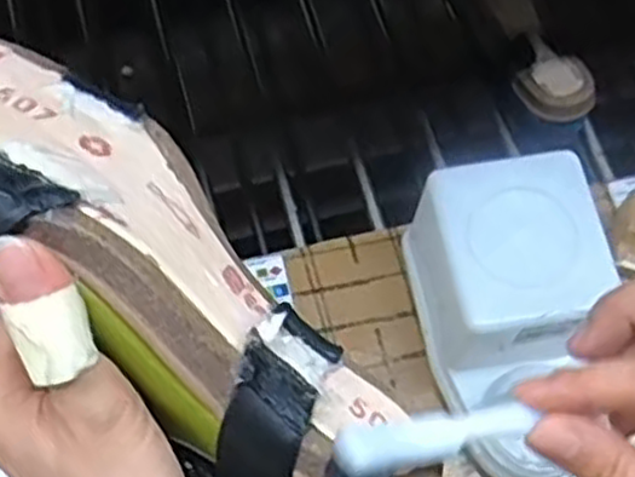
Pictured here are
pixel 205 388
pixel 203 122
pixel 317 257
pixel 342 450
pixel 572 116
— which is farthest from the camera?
pixel 203 122

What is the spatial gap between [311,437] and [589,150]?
0.54 metres

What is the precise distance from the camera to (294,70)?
3.792 feet

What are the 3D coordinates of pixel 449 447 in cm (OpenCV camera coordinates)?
(3.7, 5.9, 24.0)

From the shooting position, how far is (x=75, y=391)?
0.778ft

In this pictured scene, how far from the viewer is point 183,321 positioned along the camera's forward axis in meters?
0.25

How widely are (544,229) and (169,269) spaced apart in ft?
1.06

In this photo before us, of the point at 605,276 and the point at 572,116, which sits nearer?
the point at 605,276

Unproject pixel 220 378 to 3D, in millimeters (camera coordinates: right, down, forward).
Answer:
(-29, 42, 251)

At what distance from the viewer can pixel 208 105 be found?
1129 mm

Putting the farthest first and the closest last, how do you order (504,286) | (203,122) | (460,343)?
(203,122) > (460,343) > (504,286)

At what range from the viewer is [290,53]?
115.2 cm

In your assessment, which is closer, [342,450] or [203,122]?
[342,450]

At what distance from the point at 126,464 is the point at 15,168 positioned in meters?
0.09

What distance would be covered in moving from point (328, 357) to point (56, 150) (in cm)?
11.0

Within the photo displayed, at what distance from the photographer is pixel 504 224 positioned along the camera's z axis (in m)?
0.52

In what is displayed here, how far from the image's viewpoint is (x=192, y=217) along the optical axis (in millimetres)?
273

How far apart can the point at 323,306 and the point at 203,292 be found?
1.155ft

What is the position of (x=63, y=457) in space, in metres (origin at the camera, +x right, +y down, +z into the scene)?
(-0.076, 0.065, 0.247)

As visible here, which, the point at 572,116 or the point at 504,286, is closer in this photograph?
the point at 504,286

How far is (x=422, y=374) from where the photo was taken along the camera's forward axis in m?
0.59

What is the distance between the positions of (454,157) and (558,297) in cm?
56.3

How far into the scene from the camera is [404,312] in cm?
60.5
